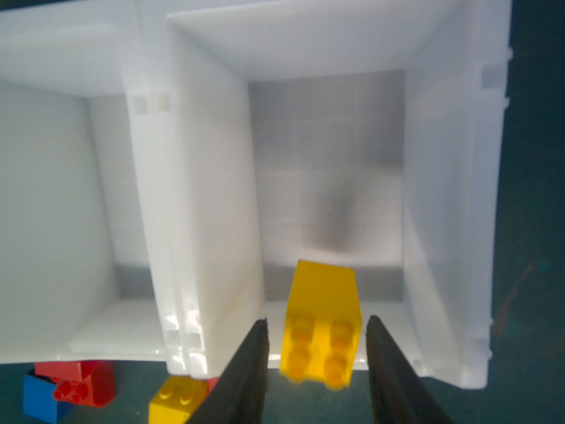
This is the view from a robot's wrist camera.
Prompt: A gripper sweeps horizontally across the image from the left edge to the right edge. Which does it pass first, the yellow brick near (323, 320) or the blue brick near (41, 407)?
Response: the blue brick

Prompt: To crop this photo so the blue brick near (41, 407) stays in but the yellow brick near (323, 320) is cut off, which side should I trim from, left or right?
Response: right

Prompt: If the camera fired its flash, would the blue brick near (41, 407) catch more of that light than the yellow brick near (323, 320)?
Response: no

